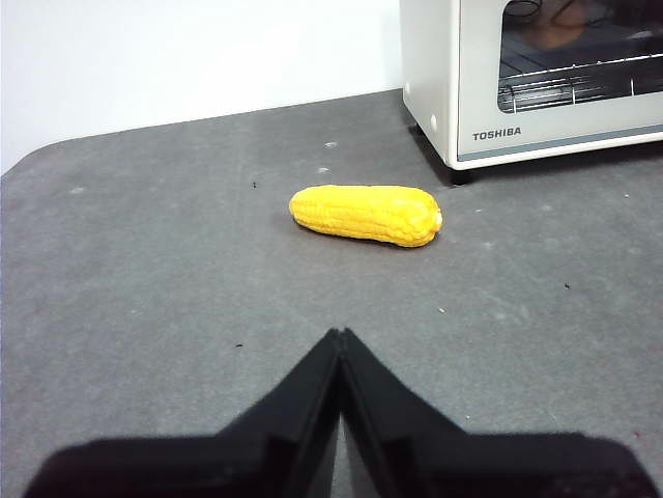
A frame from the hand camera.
Judging by the wrist camera, the tool tip reaches alignment with the oven by moving up.
To center on the corn cob, the arm must translate right.
The axial distance from the jaws to the corn cob is 241 millimetres.
To be in line with the oven, the fingertips should slide 158 millimetres to the right.
